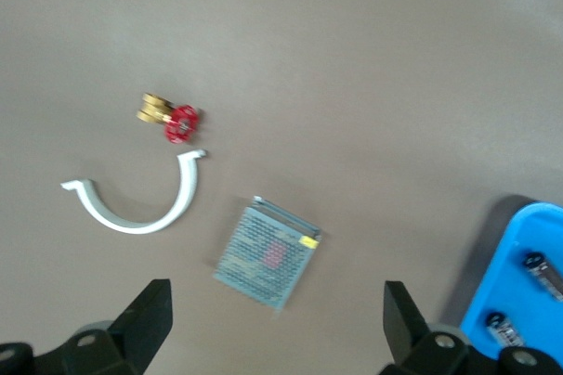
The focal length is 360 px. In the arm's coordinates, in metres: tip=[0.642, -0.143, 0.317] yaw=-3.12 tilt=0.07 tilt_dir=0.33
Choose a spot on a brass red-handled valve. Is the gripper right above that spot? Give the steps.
Brass red-handled valve: at (180, 121)
Spot straight below the gripper: (309, 184)
Error right in the picture ≈ -0.155 m
Error up in the picture ≈ 0.088 m
Picture right, in the arm's axes = (cos(yaw), sin(yaw)) = (cos(-3.12), sin(-3.12)) = (-1.000, -0.022)
Picture up, in the arm's axes = (-sin(yaw), cos(yaw)) = (0.022, -1.000)
Move = error right × picture right + error up × picture up = -0.155 × (-1.000, -0.022) + 0.088 × (0.022, -1.000) = (0.157, -0.085) m
Goal = tip + move = (0.642, -0.143) + (0.157, -0.085) = (0.799, -0.228) m
Distance to move = √(0.157² + (-0.085)²) = 0.179 m
Lined up (within 0.02 m)? 0.179 ≥ 0.02, so no
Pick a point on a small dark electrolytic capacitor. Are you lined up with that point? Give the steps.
Small dark electrolytic capacitor: at (542, 269)
Spot straight below the gripper: (309, 184)
Error right in the picture ≈ 0.294 m
Error up in the picture ≈ -0.107 m
Picture right, in the arm's axes = (cos(yaw), sin(yaw)) = (cos(-3.12), sin(-3.12)) = (-1.000, -0.022)
Picture up, in the arm's axes = (-sin(yaw), cos(yaw)) = (0.022, -1.000)
Move = error right × picture right + error up × picture up = 0.294 × (-1.000, -0.022) + (-0.107) × (0.022, -1.000) = (-0.296, 0.101) m
Goal = tip + move = (0.642, -0.143) + (-0.296, 0.101) = (0.346, -0.042) m
Distance to move = √((-0.296)² + 0.101²) = 0.313 m
Lined up (within 0.02 m)? 0.313 ≥ 0.02, so no
